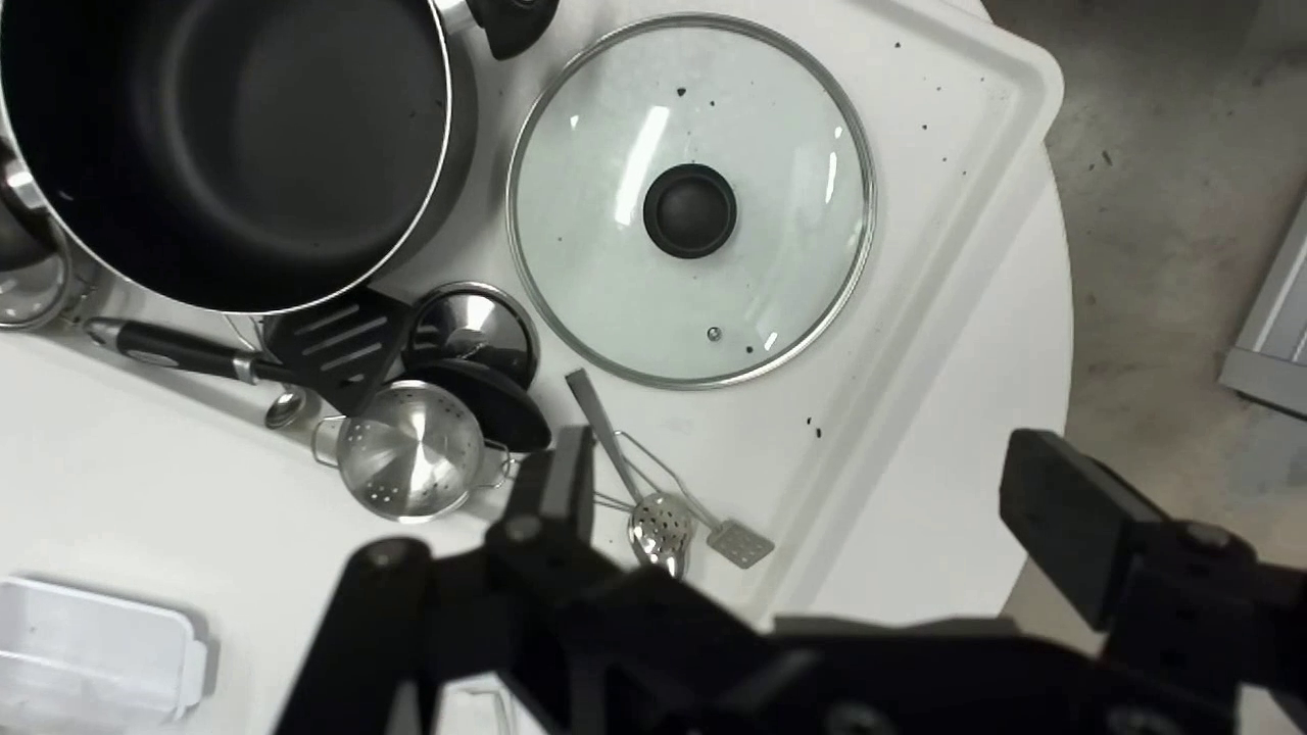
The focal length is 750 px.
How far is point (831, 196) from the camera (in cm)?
49.9
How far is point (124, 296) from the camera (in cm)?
54.9
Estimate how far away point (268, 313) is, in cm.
43.8
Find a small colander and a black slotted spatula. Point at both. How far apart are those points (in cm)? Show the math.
Small colander: at (409, 450), depth ≈ 50.3 cm
Black slotted spatula: at (341, 341), depth ≈ 50.4 cm
Gap across the image ≈ 8.7 cm
Depth gap = 50.4 − 50.3 = 0.1 cm
Straight-line distance = √(gap across the image² + depth gap²) = √(8.7² + 0.1²) = 8.7 cm
